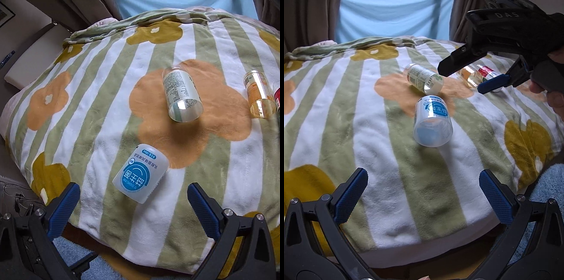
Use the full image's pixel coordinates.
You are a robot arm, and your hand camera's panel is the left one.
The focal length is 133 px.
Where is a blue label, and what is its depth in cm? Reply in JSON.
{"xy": [141, 173], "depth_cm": 17.3}
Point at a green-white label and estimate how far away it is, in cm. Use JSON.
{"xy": [182, 97], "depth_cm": 18.4}
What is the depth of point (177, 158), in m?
0.215
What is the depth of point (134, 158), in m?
0.185
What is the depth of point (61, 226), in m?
0.071
